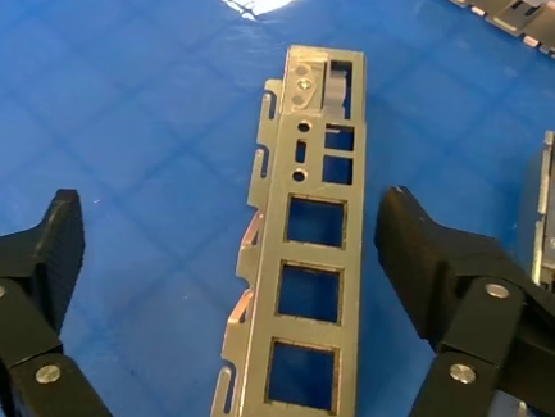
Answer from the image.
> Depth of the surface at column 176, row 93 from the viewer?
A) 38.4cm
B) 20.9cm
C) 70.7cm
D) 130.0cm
B
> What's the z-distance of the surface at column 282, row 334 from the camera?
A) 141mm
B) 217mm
A
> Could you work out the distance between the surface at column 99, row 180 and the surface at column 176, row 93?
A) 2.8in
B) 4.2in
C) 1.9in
C
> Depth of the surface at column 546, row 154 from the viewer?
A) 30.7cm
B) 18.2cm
B
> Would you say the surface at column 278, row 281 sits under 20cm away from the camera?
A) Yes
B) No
A
